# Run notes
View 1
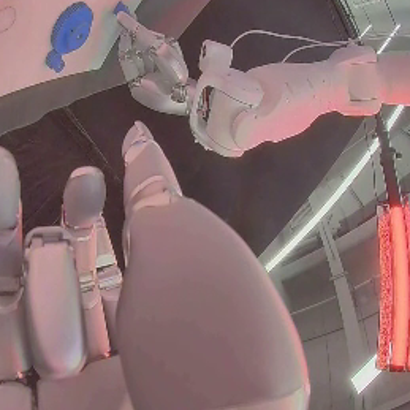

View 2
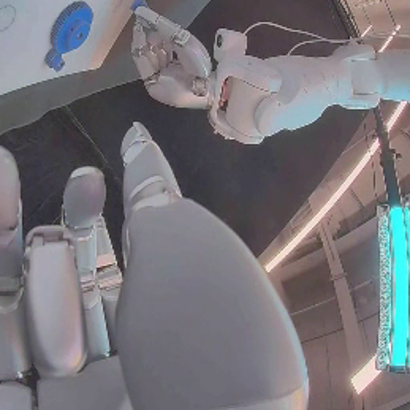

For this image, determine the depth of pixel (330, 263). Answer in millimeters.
2555 millimeters
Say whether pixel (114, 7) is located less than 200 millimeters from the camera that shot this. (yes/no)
No
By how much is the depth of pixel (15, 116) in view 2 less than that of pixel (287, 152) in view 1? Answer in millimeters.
1072 millimeters
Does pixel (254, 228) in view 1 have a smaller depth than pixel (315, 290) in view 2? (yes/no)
Yes
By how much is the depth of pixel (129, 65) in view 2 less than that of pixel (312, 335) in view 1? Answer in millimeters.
2051 millimeters
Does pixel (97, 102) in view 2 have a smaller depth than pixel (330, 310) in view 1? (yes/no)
Yes
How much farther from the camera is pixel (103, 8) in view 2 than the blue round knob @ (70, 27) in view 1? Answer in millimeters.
49 millimeters
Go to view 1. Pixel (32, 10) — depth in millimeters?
131 millimeters
